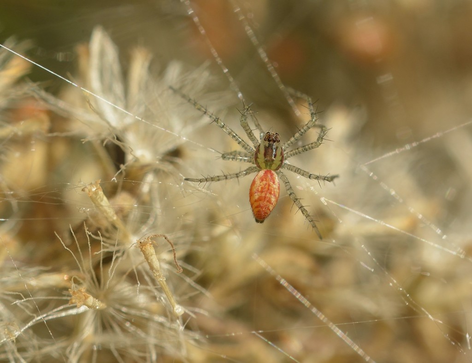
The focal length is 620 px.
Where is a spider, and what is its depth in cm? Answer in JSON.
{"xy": [267, 160], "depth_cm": 3.5}
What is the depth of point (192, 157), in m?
0.04
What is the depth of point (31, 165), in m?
0.03
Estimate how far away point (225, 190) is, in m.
0.04
